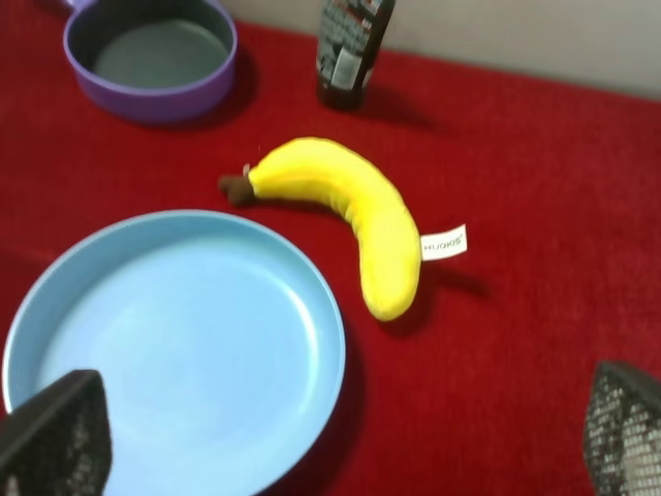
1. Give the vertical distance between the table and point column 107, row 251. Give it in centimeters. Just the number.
2.3
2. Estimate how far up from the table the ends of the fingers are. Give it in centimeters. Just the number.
29.5
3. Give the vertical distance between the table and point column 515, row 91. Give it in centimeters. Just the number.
0.0
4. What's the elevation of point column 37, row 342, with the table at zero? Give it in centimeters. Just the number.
2.0
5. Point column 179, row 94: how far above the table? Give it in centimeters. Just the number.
3.5
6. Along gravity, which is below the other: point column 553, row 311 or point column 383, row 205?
point column 553, row 311
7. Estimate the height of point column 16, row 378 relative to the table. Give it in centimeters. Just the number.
2.9
